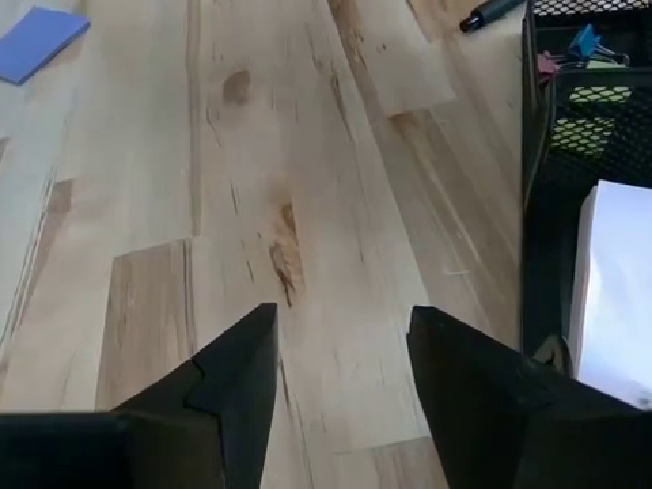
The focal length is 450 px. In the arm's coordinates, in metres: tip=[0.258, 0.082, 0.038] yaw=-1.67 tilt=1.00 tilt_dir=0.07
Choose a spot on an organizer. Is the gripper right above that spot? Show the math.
Organizer: at (629, 124)
Where the gripper would land: (375, 386)
Error right in the picture ≈ 0.088 m
Error up in the picture ≈ 0.061 m
Picture right, in the arm's axes = (cos(yaw), sin(yaw)) = (cos(-1.67), sin(-1.67)) = (-0.099, -0.995)
Picture up, in the arm's axes = (-sin(yaw), cos(yaw)) = (0.995, -0.099)
Move = error right × picture right + error up × picture up = 0.088 × (-0.099, -0.995) + 0.061 × (0.995, -0.099) = (0.052, -0.094) m
Goal = tip + move = (0.258, 0.082) + (0.052, -0.094) = (0.310, -0.012) m
Length of the move = √(0.052² + (-0.094)²) = 0.107 m
Lined up (within 0.02 m)? 0.107 ≥ 0.02, so no
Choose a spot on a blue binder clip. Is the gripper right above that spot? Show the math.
Blue binder clip: at (584, 45)
Where the gripper would land: (375, 386)
Error right in the picture ≈ 0.110 m
Error up in the picture ≈ 0.144 m
Picture right, in the arm's axes = (cos(yaw), sin(yaw)) = (cos(-1.67), sin(-1.67)) = (-0.099, -0.995)
Picture up, in the arm's axes = (-sin(yaw), cos(yaw)) = (0.995, -0.099)
Move = error right × picture right + error up × picture up = 0.110 × (-0.099, -0.995) + 0.144 × (0.995, -0.099) = (0.132, -0.124) m
Goal = tip + move = (0.258, 0.082) + (0.132, -0.124) = (0.390, -0.042) m
Length of the move = √(0.132² + (-0.124)²) = 0.181 m
Lined up (within 0.02 m)? 0.181 ≥ 0.02, so no
